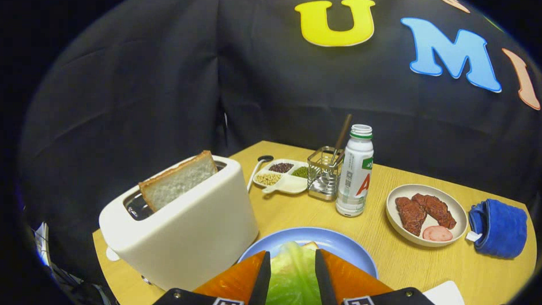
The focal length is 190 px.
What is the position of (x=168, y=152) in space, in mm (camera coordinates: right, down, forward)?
(-464, -18, 768)

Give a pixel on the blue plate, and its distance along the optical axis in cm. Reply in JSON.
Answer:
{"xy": [347, 246], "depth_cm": 23.9}

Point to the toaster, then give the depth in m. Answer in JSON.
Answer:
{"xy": [180, 223], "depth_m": 0.167}

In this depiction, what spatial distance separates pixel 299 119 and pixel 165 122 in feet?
1.864

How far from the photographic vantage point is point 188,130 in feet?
2.692

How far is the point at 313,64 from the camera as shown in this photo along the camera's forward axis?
58.4 centimetres

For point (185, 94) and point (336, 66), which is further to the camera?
point (185, 94)

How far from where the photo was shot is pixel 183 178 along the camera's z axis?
210 millimetres

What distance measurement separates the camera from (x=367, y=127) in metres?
0.286

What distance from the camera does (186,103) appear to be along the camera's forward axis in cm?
77.6

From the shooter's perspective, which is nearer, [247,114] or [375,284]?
[375,284]

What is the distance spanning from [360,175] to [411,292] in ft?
0.874

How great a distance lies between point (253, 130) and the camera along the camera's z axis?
84.4cm

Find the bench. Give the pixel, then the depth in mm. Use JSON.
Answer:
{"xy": [439, 264], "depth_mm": 164}

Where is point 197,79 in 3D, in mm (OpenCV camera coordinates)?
(-348, -399, 776)

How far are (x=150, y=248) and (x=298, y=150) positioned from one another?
2.015 feet

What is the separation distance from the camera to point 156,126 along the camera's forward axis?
2.303ft

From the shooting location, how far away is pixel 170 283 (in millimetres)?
145

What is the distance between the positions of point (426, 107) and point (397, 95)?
103 mm

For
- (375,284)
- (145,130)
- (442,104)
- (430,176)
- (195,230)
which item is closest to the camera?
(375,284)
